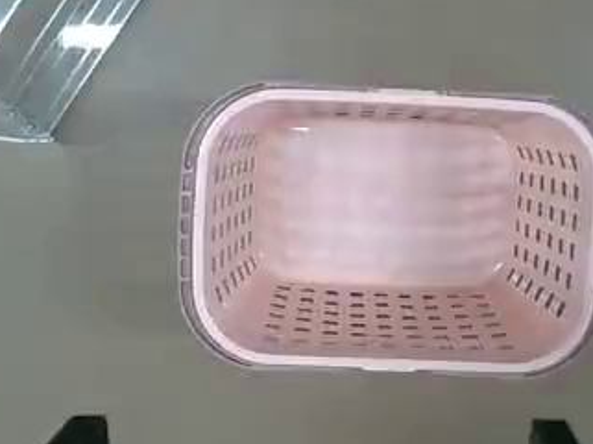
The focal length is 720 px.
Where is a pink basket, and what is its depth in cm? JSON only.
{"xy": [392, 232], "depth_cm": 66.8}
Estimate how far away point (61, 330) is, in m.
0.674
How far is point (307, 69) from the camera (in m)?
0.653
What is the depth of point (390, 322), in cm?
59.2
